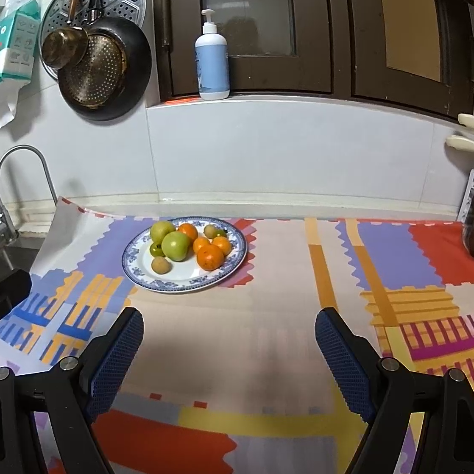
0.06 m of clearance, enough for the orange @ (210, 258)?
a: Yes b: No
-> a
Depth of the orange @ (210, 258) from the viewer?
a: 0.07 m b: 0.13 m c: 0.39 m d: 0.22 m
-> c
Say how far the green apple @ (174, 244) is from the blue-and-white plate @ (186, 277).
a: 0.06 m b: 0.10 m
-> a
